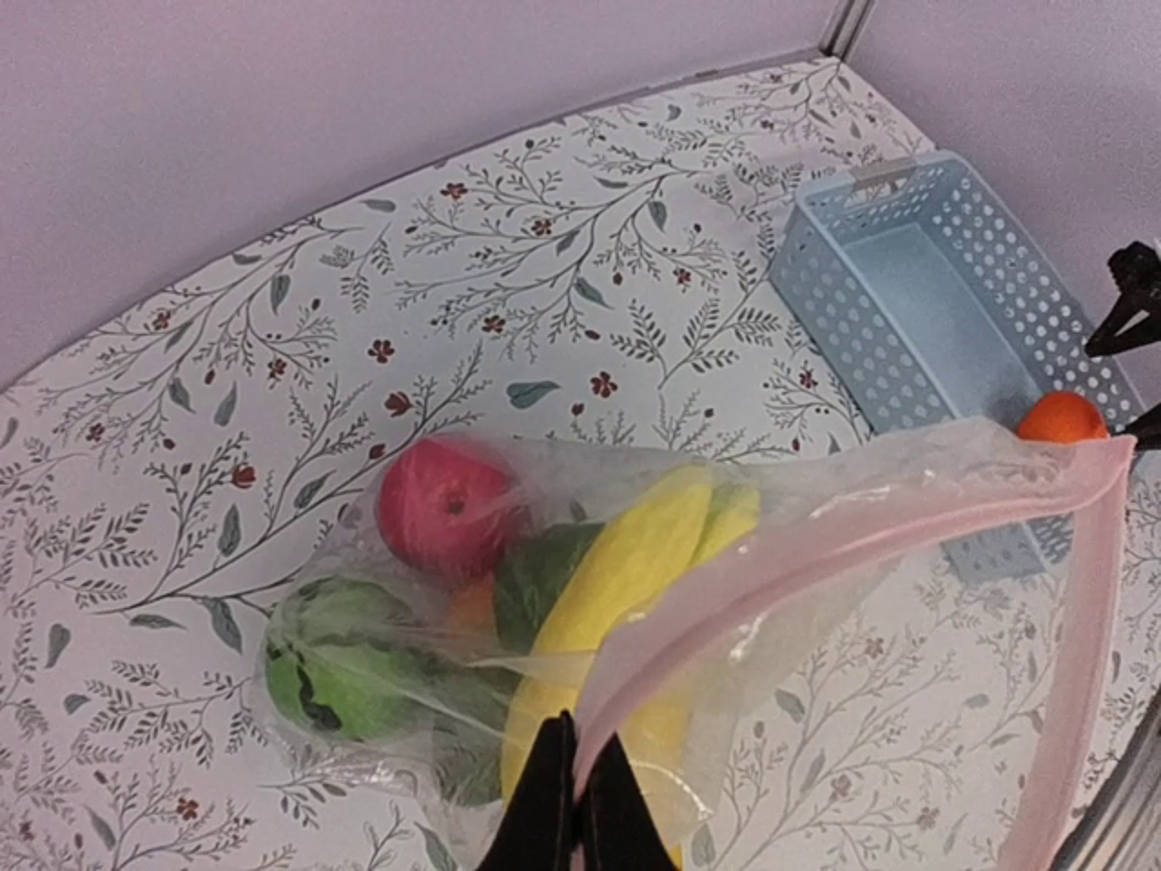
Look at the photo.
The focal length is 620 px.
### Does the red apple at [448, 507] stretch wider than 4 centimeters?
Yes.

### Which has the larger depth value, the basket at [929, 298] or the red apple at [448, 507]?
basket

